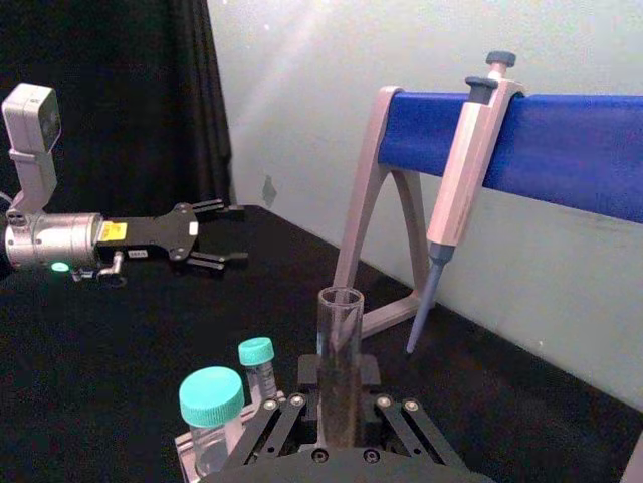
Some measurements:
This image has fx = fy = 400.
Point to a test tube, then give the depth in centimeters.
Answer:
x=341, y=327, 13.8 cm
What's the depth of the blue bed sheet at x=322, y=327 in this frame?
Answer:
no blue bed sheet visible
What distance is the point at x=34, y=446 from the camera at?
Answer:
32.8 cm
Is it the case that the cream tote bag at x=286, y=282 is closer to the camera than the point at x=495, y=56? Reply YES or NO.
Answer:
cream tote bag not visible
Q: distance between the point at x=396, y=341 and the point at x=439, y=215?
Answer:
21.4 cm
